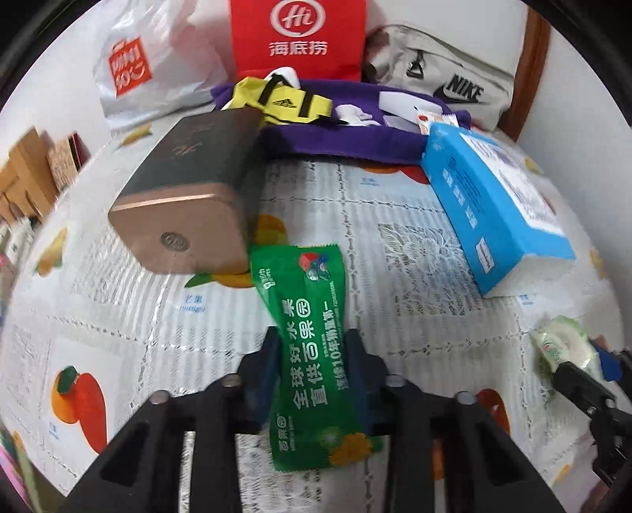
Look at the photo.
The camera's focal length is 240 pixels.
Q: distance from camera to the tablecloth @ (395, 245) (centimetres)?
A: 16.5
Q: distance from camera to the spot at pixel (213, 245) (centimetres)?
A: 12.4
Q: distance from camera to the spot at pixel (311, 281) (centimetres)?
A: 13.3
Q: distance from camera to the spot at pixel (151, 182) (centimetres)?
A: 10.3
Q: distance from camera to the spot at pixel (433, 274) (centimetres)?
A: 15.3
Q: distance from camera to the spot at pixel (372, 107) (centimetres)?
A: 30.1
